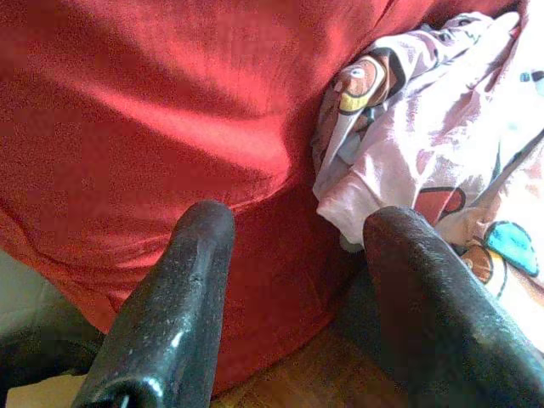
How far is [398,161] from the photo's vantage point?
0.983 ft

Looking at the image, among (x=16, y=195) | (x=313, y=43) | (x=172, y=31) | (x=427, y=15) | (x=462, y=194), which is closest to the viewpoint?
(x=172, y=31)

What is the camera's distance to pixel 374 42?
1.018 ft

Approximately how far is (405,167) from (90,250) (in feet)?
0.843

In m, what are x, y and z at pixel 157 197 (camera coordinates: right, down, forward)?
(-0.071, -0.004, 0.215)

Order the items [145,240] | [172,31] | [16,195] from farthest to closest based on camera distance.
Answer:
[145,240] → [16,195] → [172,31]

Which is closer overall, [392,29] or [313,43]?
[313,43]

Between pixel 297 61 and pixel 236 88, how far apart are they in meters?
0.051

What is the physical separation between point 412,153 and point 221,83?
7.77 inches

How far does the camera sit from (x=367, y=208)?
1.017 ft

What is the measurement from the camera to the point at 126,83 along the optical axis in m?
0.137

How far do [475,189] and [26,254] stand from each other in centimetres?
35.6

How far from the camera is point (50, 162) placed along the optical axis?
0.157 meters

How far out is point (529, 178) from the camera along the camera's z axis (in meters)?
0.301

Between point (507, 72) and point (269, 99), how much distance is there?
26.5cm

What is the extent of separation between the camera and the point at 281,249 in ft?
1.558

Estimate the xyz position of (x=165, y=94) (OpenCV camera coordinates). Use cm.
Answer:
(-4.7, -4.9, 15.3)

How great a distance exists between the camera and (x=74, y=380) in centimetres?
46.9

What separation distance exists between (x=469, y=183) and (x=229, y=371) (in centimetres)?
45.8

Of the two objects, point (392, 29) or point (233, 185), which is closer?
point (233, 185)

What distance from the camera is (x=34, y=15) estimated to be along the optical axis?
10.3 cm

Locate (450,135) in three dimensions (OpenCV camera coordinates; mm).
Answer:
(164, -62, 306)

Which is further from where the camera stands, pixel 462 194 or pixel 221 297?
pixel 462 194
